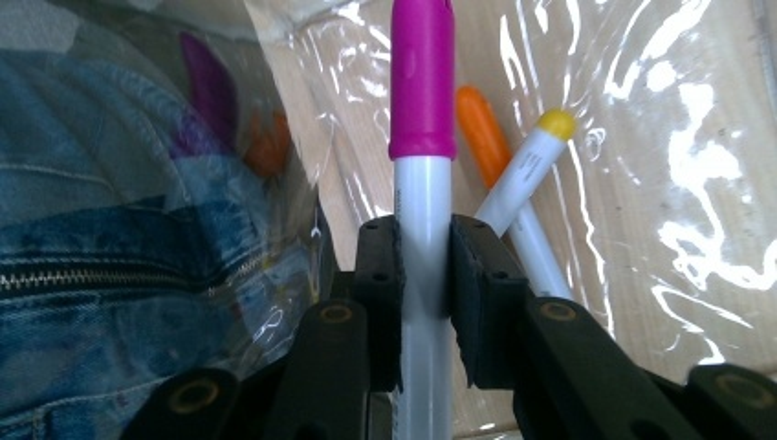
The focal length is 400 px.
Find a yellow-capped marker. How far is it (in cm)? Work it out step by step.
Location: (536, 160)
Edges: (512, 160), (541, 180)
Apparent size = sqrt((541 - 512)^2 + (180 - 160)^2) = 35 px
Real size: about 1.4 cm
Depth = focal length * real size / apparent size = 400 * 1.4 / 35 = 16.0 cm
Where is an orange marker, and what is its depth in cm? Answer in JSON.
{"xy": [481, 125], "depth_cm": 17.8}
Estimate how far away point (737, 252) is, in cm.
18.2
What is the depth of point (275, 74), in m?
0.201
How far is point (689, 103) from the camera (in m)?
0.176
